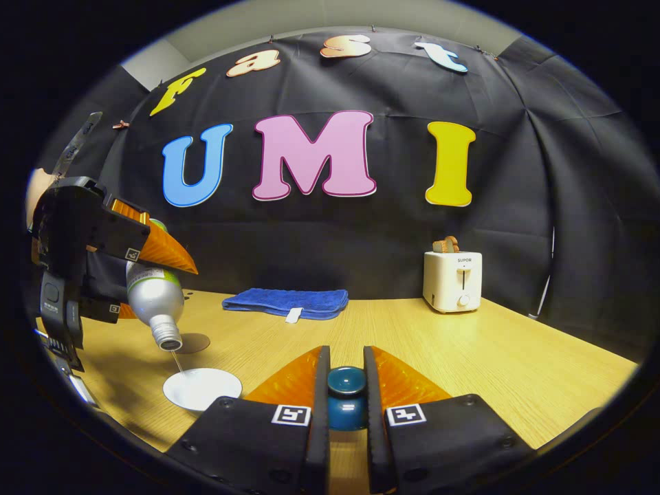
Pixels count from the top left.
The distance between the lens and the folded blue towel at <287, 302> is 63.8 cm.
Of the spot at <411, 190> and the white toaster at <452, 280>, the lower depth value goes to the white toaster at <452, 280>.
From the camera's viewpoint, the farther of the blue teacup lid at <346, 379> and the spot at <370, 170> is the spot at <370, 170>.
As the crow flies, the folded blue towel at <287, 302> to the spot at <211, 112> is 86.9 cm.
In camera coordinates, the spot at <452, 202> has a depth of 60.9 cm.
